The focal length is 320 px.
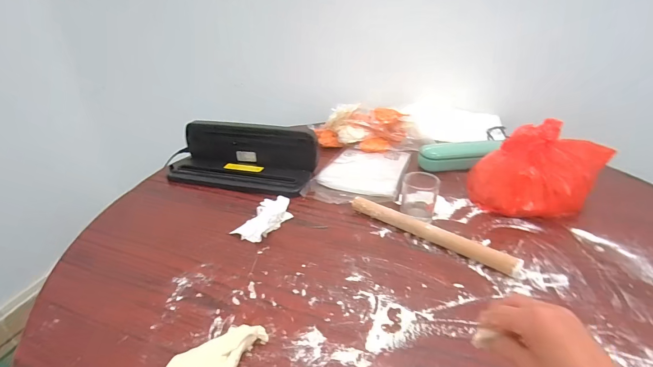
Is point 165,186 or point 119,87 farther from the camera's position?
point 119,87

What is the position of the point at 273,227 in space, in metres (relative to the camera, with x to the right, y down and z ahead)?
(-0.096, 0.081, 0.593)

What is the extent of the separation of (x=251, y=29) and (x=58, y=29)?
27.57 inches

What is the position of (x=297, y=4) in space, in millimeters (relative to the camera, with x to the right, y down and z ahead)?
(-135, -827, 1503)

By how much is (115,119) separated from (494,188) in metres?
1.275

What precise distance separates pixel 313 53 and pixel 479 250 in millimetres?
1520

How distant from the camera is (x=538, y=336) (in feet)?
0.817

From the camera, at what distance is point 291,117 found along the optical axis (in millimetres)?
1840

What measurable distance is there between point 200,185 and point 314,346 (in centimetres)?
48.4

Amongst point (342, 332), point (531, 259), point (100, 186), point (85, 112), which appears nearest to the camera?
point (342, 332)

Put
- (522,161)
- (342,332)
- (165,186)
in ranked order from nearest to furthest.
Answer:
1. (342,332)
2. (522,161)
3. (165,186)

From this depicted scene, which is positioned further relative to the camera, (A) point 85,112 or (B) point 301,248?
(A) point 85,112

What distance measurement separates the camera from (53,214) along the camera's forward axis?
1.175m

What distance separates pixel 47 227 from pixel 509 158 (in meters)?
1.467

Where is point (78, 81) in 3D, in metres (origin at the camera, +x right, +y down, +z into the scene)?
(-0.811, -0.334, 1.061)

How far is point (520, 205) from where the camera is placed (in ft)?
1.984

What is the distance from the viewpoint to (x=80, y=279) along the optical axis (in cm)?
48.3

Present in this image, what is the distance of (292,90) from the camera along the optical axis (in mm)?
1734

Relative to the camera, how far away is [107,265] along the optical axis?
50.4 cm

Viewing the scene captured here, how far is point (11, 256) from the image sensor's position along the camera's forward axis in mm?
1065

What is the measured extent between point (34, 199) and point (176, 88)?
0.645m

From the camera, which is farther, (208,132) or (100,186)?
(100,186)

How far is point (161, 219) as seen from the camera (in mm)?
618
